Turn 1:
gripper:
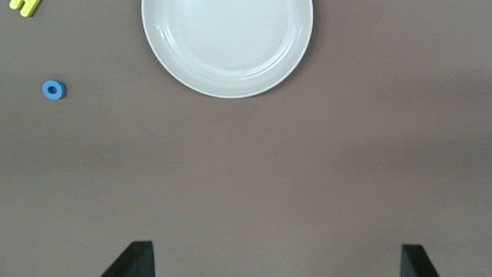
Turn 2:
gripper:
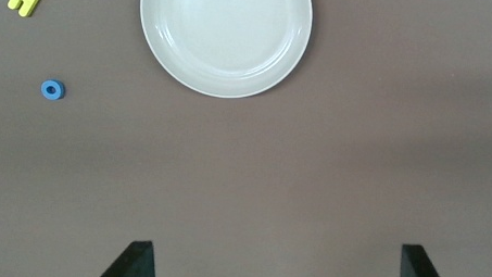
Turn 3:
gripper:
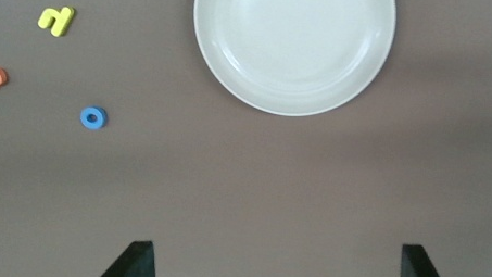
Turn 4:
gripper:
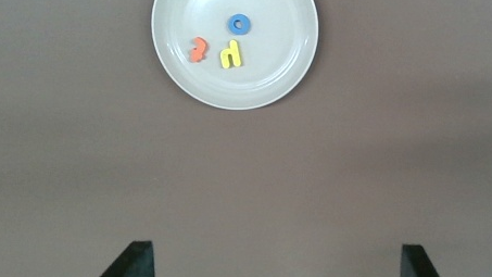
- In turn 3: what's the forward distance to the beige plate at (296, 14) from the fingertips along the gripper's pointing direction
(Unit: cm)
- I'd say 28.6 cm.
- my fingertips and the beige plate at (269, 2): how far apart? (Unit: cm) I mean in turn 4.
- Distance is 39.7 cm.
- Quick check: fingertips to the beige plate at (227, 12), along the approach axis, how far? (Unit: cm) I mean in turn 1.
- About 36.2 cm, forward only.
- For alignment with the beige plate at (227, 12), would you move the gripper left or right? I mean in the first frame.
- Hmm, left.
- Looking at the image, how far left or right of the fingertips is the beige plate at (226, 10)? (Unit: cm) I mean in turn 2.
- That's 8.5 cm to the left.
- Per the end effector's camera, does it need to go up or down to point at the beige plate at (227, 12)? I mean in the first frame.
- Shift up.
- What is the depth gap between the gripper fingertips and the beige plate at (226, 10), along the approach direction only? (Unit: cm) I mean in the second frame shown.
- Roughly 36.0 cm.
